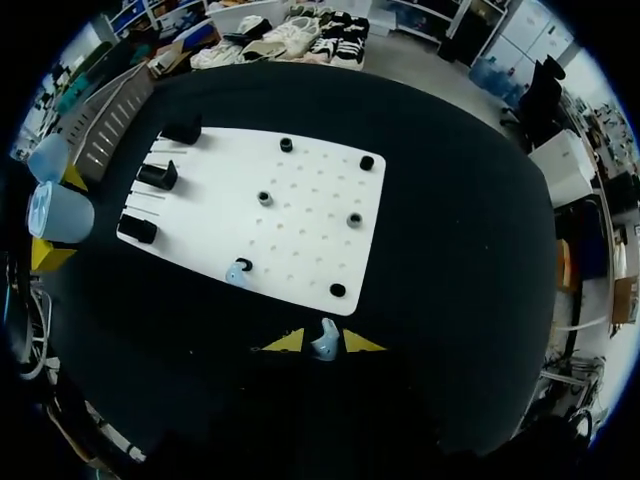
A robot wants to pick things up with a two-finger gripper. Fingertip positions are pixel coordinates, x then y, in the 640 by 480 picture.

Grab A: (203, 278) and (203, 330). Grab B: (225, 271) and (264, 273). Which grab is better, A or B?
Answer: B

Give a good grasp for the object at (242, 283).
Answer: [[243, 300], [244, 244]]

